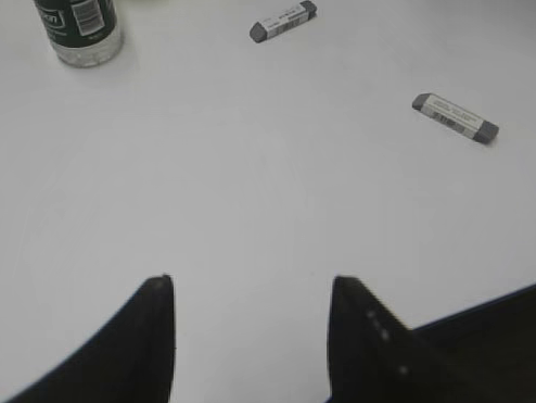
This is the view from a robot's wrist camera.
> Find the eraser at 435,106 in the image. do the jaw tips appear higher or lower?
The jaw tips are lower in the image.
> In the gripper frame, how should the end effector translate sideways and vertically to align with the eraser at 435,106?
Shift 14.8 centimetres right and 3.0 centimetres down.
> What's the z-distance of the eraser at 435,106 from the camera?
The eraser at 435,106 sits about 41.8 centimetres away.
